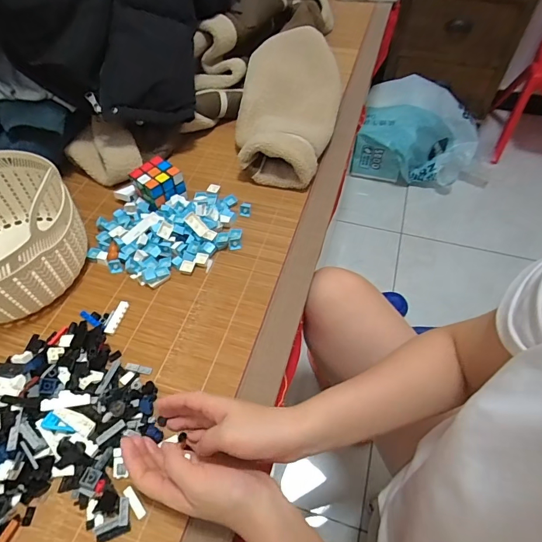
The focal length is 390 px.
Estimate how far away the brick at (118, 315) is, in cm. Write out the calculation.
Edges: (125, 301), (106, 334)
Real span: about 5.0 cm
Apparent span = sqrt((125 - 106)^2 + (334 - 301)^2) = 38 px
Distance = focal length * real span / apparent span = 390 * 5.0 / 38 = 51.3 cm
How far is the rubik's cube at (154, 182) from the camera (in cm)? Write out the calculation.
Edges: (137, 193), (180, 172)
Real span: about 7.7 cm
Apparent span = sqrt((180 - 137)^2 + (193 - 172)^2) = 48 px
Distance = focal length * real span / apparent span = 390 * 7.7 / 48 = 62.6 cm
